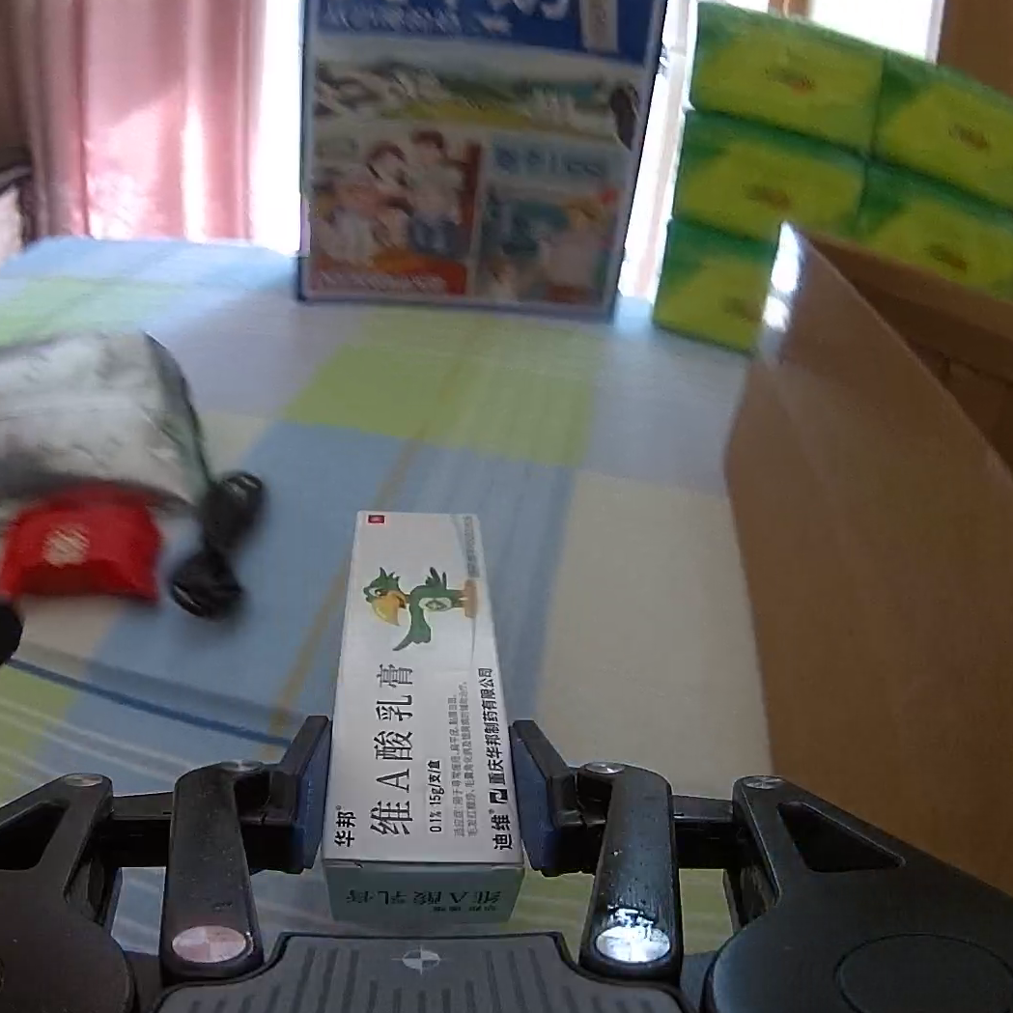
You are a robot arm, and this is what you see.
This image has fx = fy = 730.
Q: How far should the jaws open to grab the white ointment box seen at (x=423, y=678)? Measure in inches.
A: 1.3 in
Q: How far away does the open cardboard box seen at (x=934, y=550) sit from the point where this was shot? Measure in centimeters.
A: 12.8 cm
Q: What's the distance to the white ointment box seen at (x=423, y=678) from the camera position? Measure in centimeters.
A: 14.1 cm
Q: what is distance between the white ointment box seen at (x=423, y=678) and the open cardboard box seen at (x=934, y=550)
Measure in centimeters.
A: 11.4 cm
